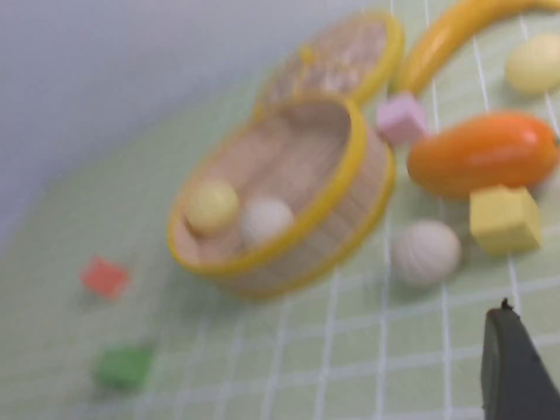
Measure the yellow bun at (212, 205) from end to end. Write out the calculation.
True span ~ 5.5 cm
Endpoints: (188, 224), (234, 190)
Span in the image = sqrt((234 - 188)**2 + (224 - 190)**2) = 57 px
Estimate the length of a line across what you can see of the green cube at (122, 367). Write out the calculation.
True span ~ 3.7 cm
Endpoints: (121, 388), (124, 347)
Span in the image = sqrt((124 - 121)**2 + (388 - 347)**2) = 41 px
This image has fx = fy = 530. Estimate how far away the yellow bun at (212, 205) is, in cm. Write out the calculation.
Distance = focal length * true span / span in the image = 530 * 5.5 / 57 = 51.1 cm
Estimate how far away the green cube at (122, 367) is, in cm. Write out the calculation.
Distance = focal length * true span / span in the image = 530 * 3.7 / 41 = 47.8 cm
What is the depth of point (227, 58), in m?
0.785
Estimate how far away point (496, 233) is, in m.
0.338
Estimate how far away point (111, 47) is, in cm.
77.9
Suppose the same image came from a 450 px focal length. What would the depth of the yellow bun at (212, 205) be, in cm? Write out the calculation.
Distance = focal length * true span / span in the image = 450 * 5.5 / 57 = 43.4 cm
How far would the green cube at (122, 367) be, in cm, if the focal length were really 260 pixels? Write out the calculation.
Distance = focal length * true span / span in the image = 260 * 3.7 / 41 = 23.5 cm
